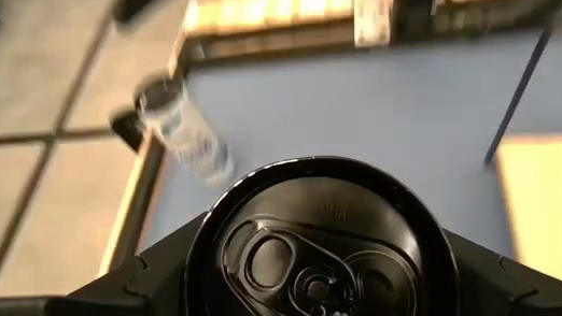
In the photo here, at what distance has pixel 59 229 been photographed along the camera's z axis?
1547 mm

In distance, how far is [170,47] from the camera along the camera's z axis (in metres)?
2.02

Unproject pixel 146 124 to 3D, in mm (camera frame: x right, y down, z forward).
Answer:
(-136, -34, 351)

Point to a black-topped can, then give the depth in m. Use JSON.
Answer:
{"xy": [321, 262], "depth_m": 0.078}

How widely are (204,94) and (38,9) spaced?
9.529ft

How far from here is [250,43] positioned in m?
0.58

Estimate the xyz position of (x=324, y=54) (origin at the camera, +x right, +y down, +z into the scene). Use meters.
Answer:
(0.067, -0.160, 0.543)

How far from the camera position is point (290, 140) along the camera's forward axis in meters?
0.48

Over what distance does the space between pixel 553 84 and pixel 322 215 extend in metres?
0.48

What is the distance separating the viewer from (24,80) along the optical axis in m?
2.22

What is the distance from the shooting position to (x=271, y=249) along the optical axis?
0.261 feet

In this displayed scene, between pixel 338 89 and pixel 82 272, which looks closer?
pixel 338 89

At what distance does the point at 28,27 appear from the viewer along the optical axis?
2538 mm

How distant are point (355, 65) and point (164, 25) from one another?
6.415ft

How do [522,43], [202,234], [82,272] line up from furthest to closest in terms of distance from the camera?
[82,272]
[522,43]
[202,234]

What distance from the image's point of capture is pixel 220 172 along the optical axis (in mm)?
439

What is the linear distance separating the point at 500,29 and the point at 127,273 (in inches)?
22.37

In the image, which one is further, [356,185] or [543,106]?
[543,106]
